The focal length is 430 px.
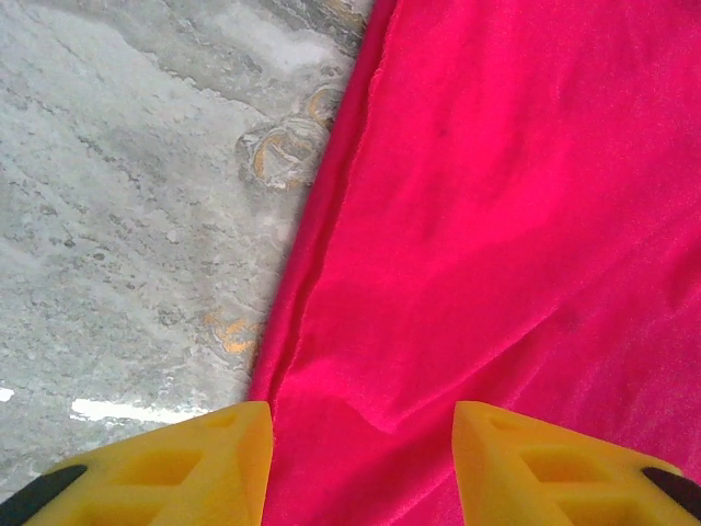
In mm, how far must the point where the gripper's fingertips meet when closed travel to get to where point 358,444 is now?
88

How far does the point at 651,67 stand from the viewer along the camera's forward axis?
8.08 inches

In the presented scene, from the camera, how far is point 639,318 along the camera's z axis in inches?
9.46

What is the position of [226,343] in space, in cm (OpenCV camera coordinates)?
(-4.4, 2.7, 14.6)

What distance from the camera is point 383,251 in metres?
0.162

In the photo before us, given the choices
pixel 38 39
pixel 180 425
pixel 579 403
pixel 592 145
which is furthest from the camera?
pixel 579 403

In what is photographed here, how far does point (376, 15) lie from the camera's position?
145mm

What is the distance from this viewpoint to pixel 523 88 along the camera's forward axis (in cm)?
17.6

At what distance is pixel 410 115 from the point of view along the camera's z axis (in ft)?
0.514

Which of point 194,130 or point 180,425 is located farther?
point 194,130

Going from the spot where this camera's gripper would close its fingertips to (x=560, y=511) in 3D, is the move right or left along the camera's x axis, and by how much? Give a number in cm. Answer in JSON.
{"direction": "right", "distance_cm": 2.5}

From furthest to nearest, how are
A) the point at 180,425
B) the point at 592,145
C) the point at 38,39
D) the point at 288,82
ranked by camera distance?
1. the point at 592,145
2. the point at 288,82
3. the point at 38,39
4. the point at 180,425

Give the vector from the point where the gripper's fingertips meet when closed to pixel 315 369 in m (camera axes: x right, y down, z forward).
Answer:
(-0.016, 0.004, 0.065)

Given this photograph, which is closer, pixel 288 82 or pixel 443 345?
pixel 288 82

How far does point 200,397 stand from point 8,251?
0.071m

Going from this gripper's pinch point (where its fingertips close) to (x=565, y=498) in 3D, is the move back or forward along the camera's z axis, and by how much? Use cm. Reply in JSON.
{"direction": "back", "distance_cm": 3.6}

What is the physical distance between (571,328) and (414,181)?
120 mm

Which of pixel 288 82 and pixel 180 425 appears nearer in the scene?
pixel 180 425

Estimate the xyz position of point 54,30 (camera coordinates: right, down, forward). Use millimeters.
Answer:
(-78, -61, 111)

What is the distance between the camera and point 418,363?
0.176 m

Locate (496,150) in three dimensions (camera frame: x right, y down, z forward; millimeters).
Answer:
(58, -47, 177)

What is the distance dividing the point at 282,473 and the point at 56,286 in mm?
101

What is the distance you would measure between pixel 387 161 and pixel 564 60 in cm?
9.7

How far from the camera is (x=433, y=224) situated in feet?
0.558

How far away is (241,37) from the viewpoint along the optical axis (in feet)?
0.426

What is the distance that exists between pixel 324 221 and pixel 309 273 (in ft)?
0.061

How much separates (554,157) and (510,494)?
0.548 ft
